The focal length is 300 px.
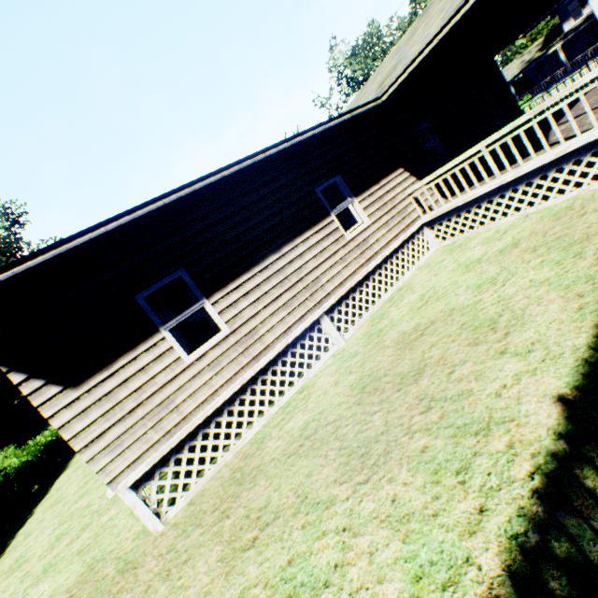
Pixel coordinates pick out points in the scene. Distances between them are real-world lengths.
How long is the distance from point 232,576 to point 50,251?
182 inches

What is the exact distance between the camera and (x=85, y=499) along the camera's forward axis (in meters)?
9.52

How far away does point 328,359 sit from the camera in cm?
715

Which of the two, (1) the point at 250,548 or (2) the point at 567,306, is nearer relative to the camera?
(1) the point at 250,548

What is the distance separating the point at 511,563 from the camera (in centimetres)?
200

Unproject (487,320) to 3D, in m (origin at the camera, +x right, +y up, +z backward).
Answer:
(2.86, -0.33, -4.55)

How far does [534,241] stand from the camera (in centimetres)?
585

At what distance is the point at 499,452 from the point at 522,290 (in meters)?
3.02

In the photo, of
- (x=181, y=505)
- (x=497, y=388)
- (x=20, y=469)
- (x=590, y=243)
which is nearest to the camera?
(x=497, y=388)

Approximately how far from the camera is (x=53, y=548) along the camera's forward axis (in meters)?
7.51

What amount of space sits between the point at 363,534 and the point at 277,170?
718 centimetres

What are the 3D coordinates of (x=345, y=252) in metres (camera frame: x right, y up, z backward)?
(1.22, 1.22, -7.91)

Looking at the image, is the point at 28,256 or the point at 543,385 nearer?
the point at 543,385

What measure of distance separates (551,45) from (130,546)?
54550 millimetres

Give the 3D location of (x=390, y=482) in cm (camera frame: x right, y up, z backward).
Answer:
(95, -192, -313)

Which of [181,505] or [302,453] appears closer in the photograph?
[302,453]

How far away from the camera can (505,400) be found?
3.13 meters

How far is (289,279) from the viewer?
277 inches

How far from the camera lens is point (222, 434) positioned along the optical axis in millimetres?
5871

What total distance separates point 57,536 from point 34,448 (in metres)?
15.3

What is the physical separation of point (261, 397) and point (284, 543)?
10.5ft

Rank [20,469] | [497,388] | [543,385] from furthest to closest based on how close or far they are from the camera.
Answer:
[20,469] > [497,388] > [543,385]

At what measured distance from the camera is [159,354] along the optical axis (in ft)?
18.2
